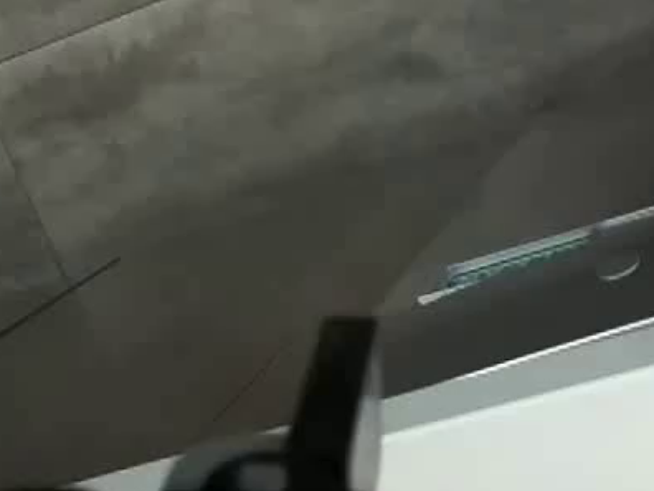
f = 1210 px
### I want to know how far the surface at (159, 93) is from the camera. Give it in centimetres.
121.0 centimetres.

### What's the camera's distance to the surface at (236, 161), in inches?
47.2 inches.

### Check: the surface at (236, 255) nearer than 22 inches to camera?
No.

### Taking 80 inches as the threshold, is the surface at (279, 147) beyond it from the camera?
No.

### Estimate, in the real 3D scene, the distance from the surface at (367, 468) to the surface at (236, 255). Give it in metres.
0.835 metres.

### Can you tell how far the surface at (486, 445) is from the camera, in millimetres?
431 millimetres.

